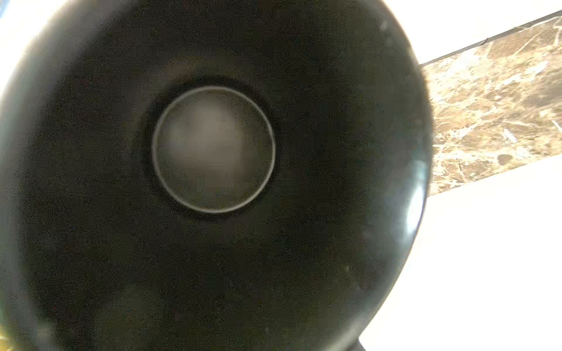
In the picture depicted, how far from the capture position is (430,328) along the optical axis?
0.847 feet

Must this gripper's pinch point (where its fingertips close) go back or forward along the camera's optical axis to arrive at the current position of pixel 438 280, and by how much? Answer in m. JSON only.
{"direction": "forward", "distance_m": 0.179}

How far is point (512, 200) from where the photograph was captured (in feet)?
0.801

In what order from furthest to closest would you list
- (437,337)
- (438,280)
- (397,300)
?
(397,300) > (438,280) > (437,337)

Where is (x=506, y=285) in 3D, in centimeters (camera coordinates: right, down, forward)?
(25.3, 11.7, 21.9)

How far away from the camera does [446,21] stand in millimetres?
413

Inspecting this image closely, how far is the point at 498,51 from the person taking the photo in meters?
0.345

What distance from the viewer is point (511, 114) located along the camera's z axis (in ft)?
0.944

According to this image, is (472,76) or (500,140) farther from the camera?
(472,76)

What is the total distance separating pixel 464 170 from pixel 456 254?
12.6 centimetres

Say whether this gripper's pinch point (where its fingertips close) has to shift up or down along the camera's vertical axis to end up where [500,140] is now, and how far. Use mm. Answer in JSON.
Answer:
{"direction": "up", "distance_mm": 96}

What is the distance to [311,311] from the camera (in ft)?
0.200

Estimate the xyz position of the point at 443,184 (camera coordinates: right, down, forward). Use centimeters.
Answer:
(27.0, 1.6, 32.6)

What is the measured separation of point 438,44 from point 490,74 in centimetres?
17.2

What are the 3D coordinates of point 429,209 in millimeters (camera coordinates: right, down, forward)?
(244, 55, 324)

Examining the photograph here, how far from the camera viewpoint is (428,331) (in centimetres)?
25.8

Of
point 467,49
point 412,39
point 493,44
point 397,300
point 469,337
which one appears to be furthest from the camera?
point 412,39

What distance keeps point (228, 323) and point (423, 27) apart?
628 mm

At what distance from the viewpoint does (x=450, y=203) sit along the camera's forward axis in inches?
11.82

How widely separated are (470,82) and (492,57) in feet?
0.147

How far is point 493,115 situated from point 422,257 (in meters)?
0.237

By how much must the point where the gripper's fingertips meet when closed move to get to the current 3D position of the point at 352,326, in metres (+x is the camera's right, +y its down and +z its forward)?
(0.021, -0.010, -0.039)

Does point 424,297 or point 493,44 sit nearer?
point 424,297

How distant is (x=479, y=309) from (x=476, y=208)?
11.9cm

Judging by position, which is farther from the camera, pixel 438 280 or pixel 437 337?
pixel 438 280

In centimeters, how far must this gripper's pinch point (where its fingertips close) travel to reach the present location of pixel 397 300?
31.1

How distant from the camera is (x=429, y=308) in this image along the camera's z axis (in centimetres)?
26.8
